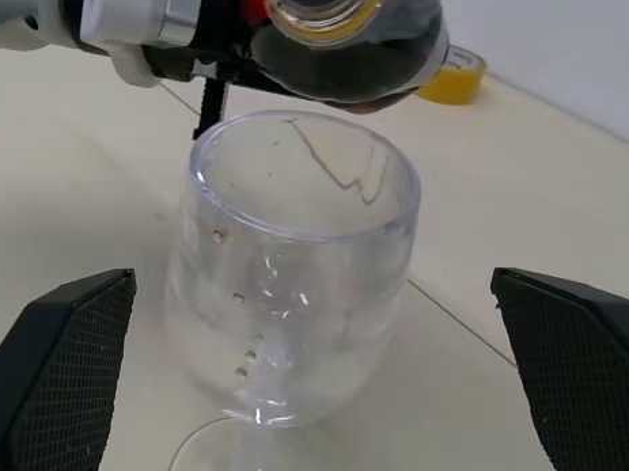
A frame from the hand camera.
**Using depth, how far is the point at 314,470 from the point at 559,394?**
200 millimetres

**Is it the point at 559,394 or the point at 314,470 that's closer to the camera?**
the point at 559,394

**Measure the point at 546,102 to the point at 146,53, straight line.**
607 millimetres

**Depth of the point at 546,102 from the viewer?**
694 millimetres

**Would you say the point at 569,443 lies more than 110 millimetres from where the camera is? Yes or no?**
no

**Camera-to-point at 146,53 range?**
211 millimetres

